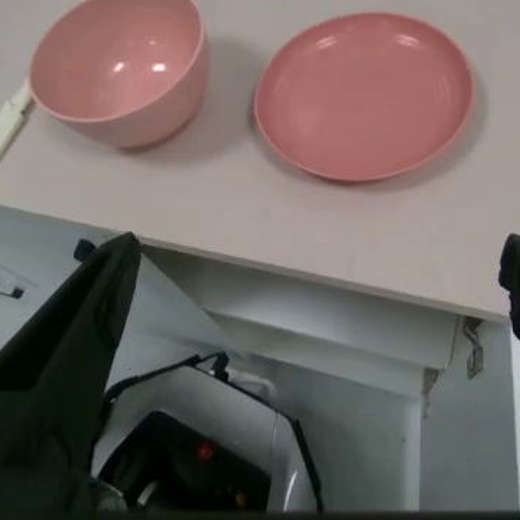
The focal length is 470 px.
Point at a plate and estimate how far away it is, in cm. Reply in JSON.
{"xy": [363, 94], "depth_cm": 39.5}
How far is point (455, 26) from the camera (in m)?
0.41
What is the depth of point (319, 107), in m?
0.40
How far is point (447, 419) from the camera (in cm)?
59.2
